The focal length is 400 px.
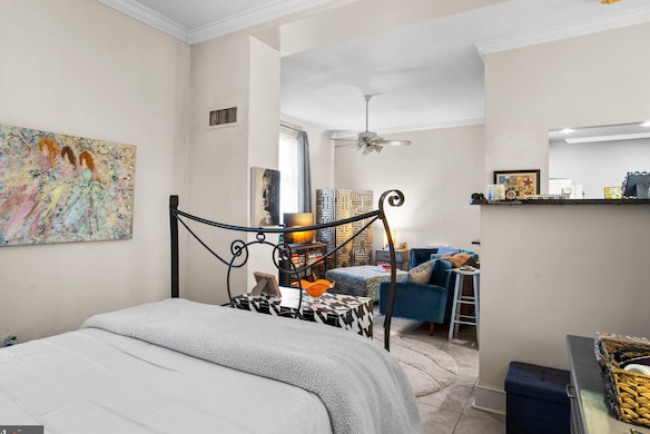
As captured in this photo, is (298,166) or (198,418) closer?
(198,418)

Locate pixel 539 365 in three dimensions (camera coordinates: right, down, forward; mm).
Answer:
(1283, 889, 2385)

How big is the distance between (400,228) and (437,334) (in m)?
3.32

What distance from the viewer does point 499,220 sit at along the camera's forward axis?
2.54 m

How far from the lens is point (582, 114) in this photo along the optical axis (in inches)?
135

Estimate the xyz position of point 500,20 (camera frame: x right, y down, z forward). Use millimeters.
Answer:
(1488, -1668, 3351)

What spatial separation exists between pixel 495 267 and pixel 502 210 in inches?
14.4

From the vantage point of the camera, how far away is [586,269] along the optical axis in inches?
89.7

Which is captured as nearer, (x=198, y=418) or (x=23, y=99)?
(x=198, y=418)

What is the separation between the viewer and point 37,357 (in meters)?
1.55

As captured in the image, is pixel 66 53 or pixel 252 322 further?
pixel 66 53

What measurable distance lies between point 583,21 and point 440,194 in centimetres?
402

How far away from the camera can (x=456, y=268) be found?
449 centimetres

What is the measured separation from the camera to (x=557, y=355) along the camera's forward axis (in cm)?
236

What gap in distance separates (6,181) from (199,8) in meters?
1.86

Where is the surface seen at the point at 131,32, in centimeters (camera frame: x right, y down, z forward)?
(-151, -144, 307)

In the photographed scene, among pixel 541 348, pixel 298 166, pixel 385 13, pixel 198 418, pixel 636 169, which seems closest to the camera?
pixel 198 418

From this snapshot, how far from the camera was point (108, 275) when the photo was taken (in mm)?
2955

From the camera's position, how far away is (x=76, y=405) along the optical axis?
3.91 ft

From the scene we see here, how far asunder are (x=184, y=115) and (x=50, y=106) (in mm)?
1090

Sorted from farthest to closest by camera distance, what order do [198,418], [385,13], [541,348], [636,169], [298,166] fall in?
[298,166], [636,169], [385,13], [541,348], [198,418]

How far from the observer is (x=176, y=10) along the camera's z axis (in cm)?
313

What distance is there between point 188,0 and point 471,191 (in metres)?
5.47
